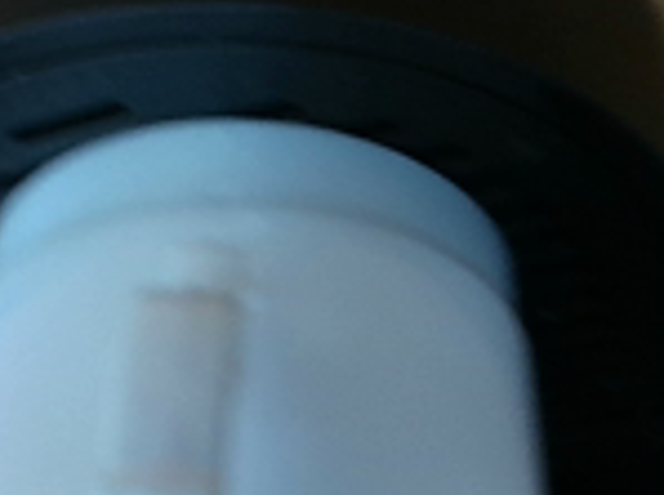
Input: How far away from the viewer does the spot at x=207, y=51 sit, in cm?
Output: around 13.4 centimetres
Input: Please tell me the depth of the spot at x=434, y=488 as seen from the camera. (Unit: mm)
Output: around 127 millimetres
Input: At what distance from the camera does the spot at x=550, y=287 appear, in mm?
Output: around 167 millimetres
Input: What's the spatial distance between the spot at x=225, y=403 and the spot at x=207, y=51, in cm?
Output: around 4.9 centimetres
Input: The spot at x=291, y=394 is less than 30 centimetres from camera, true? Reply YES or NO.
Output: YES
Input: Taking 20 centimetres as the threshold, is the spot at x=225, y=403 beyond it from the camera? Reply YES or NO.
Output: NO
